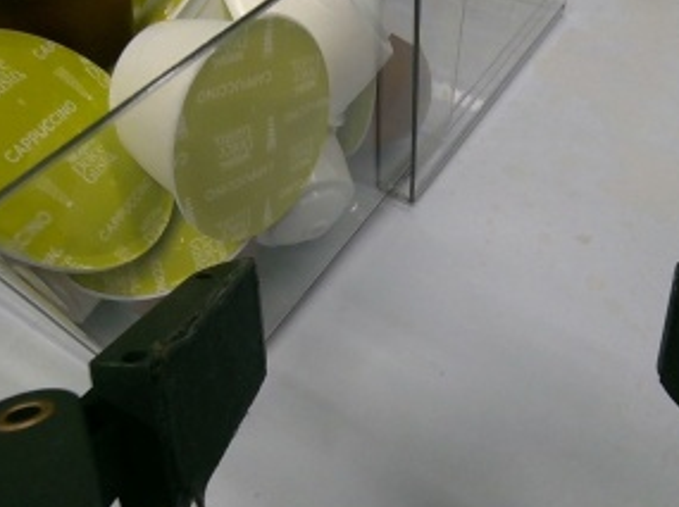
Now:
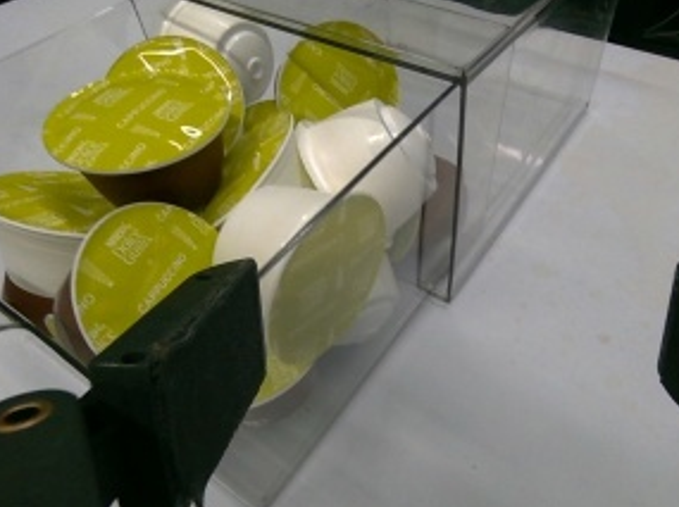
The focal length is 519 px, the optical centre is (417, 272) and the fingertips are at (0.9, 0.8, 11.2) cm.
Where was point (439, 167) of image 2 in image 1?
[394, 42]
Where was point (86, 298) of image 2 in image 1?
out of view
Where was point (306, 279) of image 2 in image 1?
[223, 121]
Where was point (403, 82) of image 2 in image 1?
out of view
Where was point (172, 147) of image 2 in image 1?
out of view
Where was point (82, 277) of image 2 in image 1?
out of view
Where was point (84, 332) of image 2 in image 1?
out of view
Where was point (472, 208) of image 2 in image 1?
[435, 108]
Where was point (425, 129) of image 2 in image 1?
out of view
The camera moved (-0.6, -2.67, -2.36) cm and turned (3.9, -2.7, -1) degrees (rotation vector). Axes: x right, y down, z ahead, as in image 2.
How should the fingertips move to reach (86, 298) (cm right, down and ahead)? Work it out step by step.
Match in image 1: out of view, so can't triangulate
Estimated depth ≈ 12.3 cm
Right of the camera = (x - centre x) · depth / focal length = (86 - 417) · 12.3 / 519 = -7.8 cm
Down from the camera = (y - centre y) · depth / focal length = (298 - 272) · 12.3 / 519 = 0.6 cm
Offset = (right, down, depth) - fingertips = (-7.8, 0.6, 12.3) - (0.9, 0.8, 11.2) = (-8.7, -0.2, 1.1) cm
Between the fingers? no
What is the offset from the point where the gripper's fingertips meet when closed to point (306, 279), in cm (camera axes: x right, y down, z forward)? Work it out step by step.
Match in image 1: (223, 121)
Lens distortion: small
With the camera's turn undone = (223, 121) rotated by (-3.9, 2.7, 1) degrees = (256, 158)
Parallax in y = 158 - 279 = -121 px
Pixels from centre = 158 - 272 = -114 px
Depth = (focal length · move down - pixels from centre · move ahead) / parallax = (519 · (-2.67) - (-114) · (-2.36)) / (-121) = (-1385.73 - 269.04) / (-121) = -1654.77 / (-121) = 13.7 cm
Right of the camera = (x - centre x) · depth / focal length = (306 - 417) · 13.7 / 519 = -2.9 cm
Down from the camera = (y - centre y) · depth / focal length = (279 - 272) · 13.7 / 519 = 0.2 cm
Offset = (right, down, depth) - fingertips = (-2.9, 0.2, 13.7) - (0.9, 0.8, 11.2) = (-3.8, -0.6, 2.5) cm
Between the fingers? no
